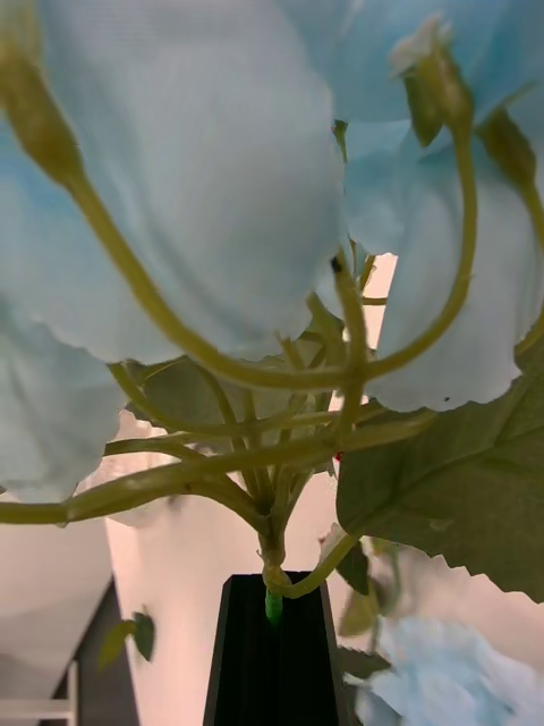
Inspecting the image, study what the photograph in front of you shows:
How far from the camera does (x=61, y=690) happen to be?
2.79 metres

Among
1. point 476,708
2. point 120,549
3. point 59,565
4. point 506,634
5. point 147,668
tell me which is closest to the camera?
point 476,708

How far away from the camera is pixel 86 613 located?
9.126 ft

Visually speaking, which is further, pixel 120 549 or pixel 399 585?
pixel 120 549

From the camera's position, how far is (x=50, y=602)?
8.679 ft

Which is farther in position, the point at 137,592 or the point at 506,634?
the point at 137,592

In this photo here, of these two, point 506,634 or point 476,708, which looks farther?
point 506,634

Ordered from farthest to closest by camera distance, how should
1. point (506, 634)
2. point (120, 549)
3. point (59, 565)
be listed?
point (59, 565)
point (120, 549)
point (506, 634)

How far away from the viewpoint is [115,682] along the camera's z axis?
7.506 feet

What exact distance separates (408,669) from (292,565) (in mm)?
212

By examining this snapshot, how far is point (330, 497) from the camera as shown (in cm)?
42.8

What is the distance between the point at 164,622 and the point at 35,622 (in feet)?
8.73

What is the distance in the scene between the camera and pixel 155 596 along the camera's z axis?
0.65 meters

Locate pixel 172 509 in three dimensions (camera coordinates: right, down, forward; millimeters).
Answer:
(-150, 233, 714)

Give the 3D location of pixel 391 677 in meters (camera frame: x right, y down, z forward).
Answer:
(0.065, 0.163, 0.230)

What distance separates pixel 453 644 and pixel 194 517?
0.47 metres

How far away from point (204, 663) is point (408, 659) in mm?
346

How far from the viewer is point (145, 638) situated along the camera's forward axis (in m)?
0.61

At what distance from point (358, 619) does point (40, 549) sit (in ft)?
8.87

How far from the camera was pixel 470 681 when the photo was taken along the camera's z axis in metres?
0.20

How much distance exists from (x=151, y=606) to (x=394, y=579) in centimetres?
45.6

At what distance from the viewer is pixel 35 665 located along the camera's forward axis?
8.864ft

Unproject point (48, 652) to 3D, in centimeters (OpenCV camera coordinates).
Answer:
(-134.8, 178.2, 272.2)
